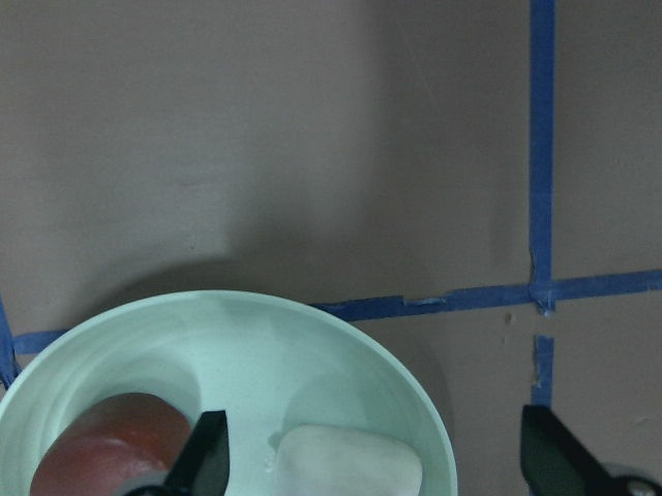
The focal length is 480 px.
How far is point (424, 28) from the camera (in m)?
0.186
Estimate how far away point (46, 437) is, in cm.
20.8
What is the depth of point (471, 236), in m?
0.207
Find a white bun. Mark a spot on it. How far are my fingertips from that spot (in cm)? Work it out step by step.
Where the fingertips would meet: pixel (371, 421), depth: about 16.0 cm
White bun: pixel (352, 467), depth: about 19.5 cm
Forward = object depth - fingertip depth = 19.5 - 16.0 = 3.5 cm
Right of the fingertips: about -0.5 cm
Down from the fingertips: about 3.1 cm
Total distance = sqrt(forward^2 + right^2 + down^2) = sqrt(3.5^2 + (-0.5)^2 + 3.1^2) = 4.7 cm
